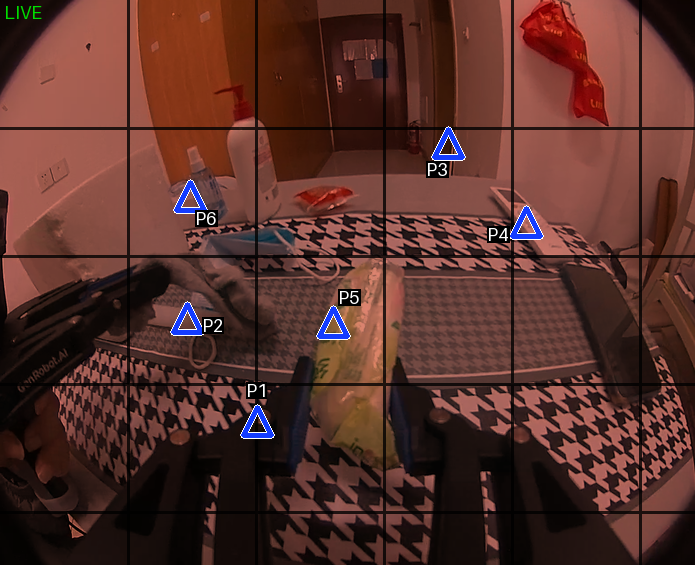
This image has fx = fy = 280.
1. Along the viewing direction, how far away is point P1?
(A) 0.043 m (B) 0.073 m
B
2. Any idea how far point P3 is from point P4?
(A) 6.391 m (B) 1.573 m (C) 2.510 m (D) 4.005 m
C
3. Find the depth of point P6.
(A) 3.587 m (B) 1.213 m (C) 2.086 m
B
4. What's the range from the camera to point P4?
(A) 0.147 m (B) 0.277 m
B
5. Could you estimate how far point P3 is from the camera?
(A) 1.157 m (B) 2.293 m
B
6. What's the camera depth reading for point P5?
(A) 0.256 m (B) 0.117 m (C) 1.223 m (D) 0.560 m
B
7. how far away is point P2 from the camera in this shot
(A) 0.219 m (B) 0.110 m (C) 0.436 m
A
